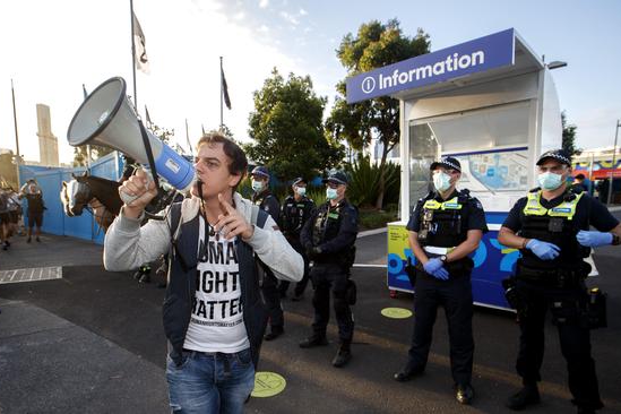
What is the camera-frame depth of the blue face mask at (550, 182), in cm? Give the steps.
Edge pixels: (538, 181), (562, 181)
Physical span across the view ≈ 20.0 cm
Span in the image = 562 − 538 = 24 px
Focal length ≈ 340 px
Distance from the camera = focal length × physical span / span in the image = 340 × 20.0 / 24 = 283.3 cm
